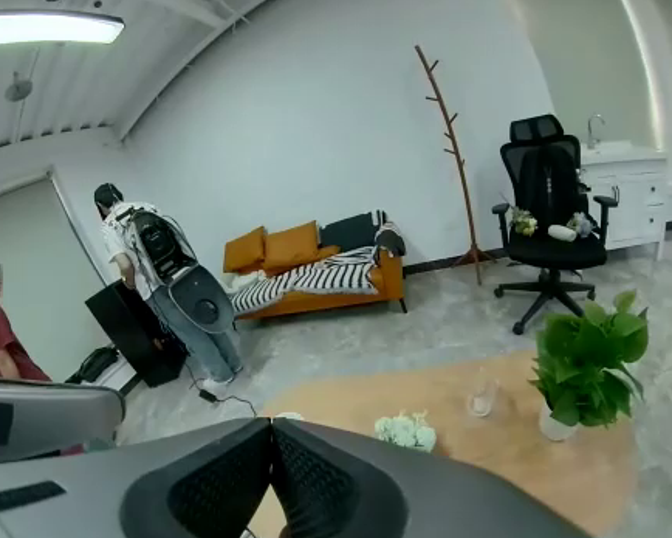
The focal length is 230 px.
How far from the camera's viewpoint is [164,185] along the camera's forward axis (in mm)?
2309

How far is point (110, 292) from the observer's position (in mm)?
1333

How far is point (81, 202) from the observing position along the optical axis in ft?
5.15

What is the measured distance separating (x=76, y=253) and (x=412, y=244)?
339.7 cm

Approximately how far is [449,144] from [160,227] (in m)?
2.13

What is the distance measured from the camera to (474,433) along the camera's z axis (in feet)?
1.46

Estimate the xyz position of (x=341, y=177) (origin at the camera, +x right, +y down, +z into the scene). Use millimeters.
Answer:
(64, -782, 2020)

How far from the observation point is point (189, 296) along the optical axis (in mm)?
1259

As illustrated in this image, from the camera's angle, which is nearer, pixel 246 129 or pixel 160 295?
pixel 160 295

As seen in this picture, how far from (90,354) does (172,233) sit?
1807mm

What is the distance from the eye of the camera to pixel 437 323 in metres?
1.52

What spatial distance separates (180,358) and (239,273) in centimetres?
109.2

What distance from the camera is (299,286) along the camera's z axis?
5.966 ft

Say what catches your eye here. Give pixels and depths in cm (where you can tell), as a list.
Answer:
- glass (483, 402)
- flowers (408, 431): 41.9 cm

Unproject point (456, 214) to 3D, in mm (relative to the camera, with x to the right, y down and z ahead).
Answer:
(998, -455, 1949)

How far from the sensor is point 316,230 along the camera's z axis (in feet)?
7.11
